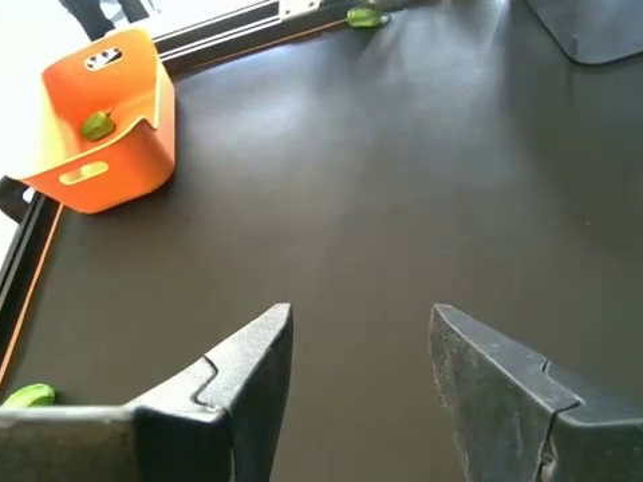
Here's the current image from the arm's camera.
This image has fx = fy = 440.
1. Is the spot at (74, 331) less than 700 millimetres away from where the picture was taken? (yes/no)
Yes
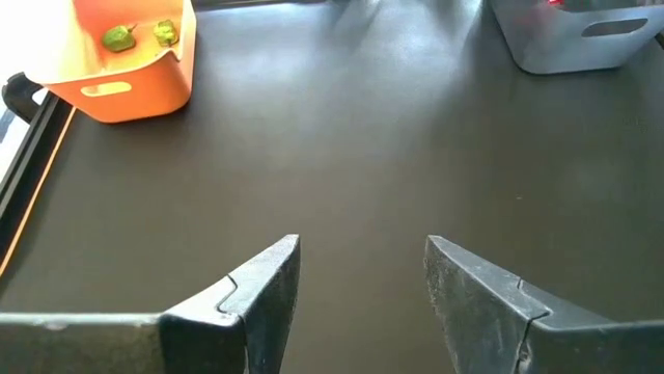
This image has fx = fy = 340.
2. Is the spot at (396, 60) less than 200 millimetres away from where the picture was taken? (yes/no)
No
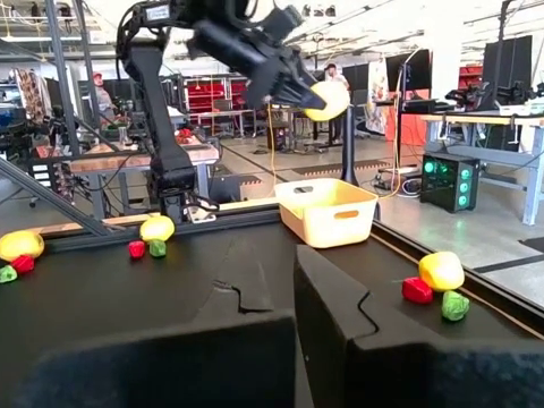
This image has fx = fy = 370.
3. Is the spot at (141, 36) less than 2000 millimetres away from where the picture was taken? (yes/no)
Yes
